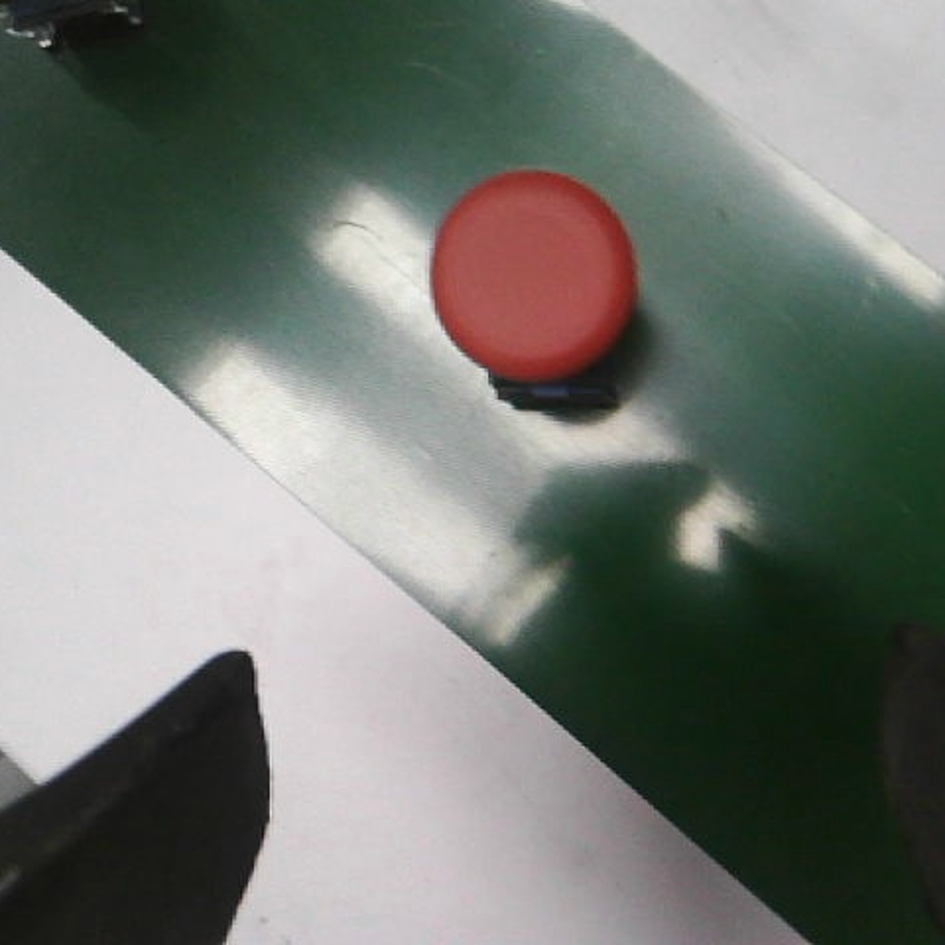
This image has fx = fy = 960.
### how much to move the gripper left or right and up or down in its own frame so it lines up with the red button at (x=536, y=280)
It's 0.7 centimeters to the left and 3.9 centimeters up in the gripper's frame.

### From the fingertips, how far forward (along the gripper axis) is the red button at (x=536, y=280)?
Looks like 7.4 centimeters.

